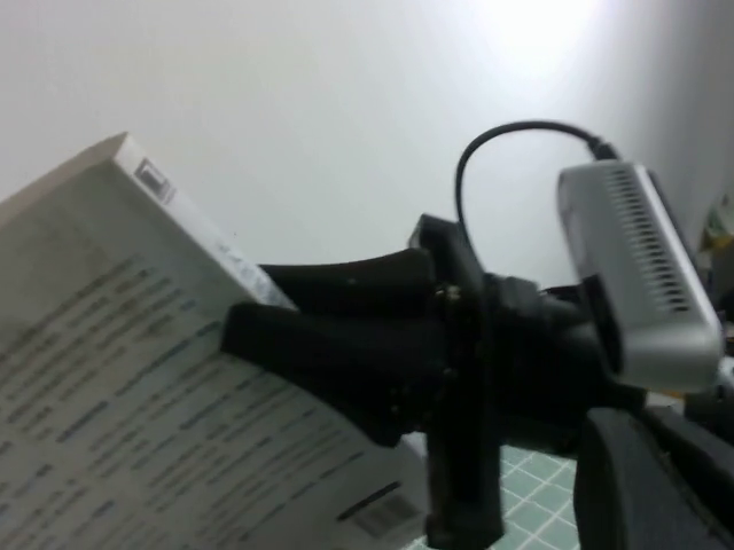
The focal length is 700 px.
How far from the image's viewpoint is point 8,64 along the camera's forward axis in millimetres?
497

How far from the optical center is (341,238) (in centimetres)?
76.9

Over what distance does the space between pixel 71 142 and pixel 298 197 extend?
0.233 metres

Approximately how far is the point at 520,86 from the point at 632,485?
3.001 ft

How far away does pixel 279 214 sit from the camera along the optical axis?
2.295ft

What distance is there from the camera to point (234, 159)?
2.120 ft

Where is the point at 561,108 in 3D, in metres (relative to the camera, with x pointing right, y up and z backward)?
(0.281, 0.255, -1.028)

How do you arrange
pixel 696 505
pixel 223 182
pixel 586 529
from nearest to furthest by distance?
pixel 696 505
pixel 586 529
pixel 223 182

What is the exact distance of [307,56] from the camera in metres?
0.678

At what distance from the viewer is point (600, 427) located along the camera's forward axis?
105 millimetres

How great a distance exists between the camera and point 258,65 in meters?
0.641

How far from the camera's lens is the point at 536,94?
3.183 ft

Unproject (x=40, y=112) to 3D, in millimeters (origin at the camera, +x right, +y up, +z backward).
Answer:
(-243, 125, -521)

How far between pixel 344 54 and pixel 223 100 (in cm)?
15.3

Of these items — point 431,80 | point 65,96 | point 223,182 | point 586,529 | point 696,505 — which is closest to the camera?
point 696,505

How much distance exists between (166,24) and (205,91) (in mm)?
62

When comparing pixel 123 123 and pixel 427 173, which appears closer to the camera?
pixel 123 123

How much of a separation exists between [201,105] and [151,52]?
6.0 cm

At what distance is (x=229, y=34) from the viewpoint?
0.613 m

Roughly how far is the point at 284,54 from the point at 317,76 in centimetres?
4.5

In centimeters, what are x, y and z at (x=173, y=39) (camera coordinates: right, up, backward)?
(-16.1, 20.0, -57.8)

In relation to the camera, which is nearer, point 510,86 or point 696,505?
point 696,505

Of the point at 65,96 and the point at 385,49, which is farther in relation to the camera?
the point at 385,49
